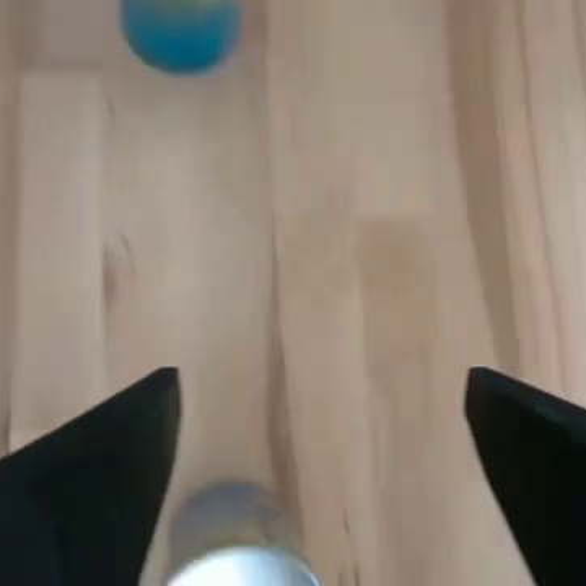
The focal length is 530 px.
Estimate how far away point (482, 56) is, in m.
0.319
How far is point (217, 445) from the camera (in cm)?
27.3
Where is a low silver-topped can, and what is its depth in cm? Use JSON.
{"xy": [231, 534], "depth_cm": 19.3}
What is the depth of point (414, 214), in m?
0.302
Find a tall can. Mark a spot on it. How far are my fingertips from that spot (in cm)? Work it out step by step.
Where the fingertips would meet: pixel (331, 387), depth ≈ 10.9 cm
Tall can: pixel (181, 31), depth ≈ 25.8 cm
Ahead = object depth - fingertip depth = 25.8 - 10.9 = 14.9 cm
Right of the fingertips ≈ -5.9 cm
Down from the fingertips ≈ -14.9 cm
Straight-line distance = sqrt(ahead^2 + right^2 + down^2) = sqrt(14.9^2 + (-5.9)^2 + (-14.9)^2) = 21.9 cm
